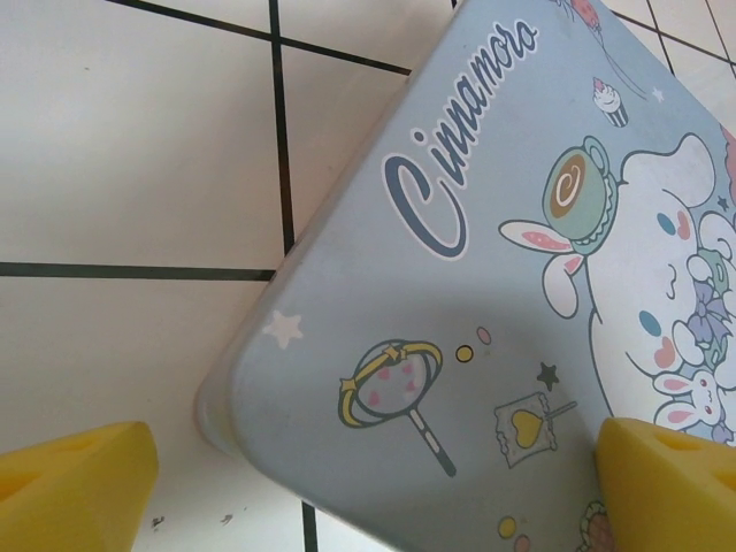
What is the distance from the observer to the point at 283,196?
0.536 ft

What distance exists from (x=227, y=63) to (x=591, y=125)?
0.422 ft

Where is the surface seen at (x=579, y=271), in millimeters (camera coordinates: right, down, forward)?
(50, -2, 106)

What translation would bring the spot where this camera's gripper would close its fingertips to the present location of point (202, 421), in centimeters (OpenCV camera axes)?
(-4.8, 0.7, 3.7)

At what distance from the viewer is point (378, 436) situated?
74 mm

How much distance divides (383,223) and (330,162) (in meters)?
0.098

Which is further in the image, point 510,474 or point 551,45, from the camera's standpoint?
point 551,45

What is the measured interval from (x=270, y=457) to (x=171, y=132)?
0.410ft

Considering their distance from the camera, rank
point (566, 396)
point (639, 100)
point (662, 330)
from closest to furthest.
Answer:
point (566, 396)
point (662, 330)
point (639, 100)

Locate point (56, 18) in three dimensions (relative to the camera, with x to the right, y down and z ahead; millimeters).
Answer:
(-100, -84, 146)

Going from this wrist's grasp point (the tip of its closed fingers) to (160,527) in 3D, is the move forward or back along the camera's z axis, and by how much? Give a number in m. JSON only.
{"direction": "forward", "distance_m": 0.026}

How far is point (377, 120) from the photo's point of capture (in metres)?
0.193

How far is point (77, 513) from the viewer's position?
7.1 centimetres

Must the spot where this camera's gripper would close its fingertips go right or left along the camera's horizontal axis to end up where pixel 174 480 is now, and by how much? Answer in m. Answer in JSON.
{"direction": "left", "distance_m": 0.054}

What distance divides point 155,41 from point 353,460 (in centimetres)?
16.0

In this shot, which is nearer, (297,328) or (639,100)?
(297,328)

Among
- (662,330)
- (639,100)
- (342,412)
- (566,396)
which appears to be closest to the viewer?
(342,412)

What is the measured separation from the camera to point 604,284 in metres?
0.108

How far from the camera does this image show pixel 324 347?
75mm

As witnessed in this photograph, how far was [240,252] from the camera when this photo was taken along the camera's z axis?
151mm

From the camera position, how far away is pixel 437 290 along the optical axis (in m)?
0.087

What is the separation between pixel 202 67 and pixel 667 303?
0.550ft

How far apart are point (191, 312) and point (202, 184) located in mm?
44

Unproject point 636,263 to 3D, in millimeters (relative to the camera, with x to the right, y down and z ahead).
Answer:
(70, -4, 117)

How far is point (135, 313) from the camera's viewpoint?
5.18 inches

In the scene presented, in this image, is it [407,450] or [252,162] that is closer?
[407,450]

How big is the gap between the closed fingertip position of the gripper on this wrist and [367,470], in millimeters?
23
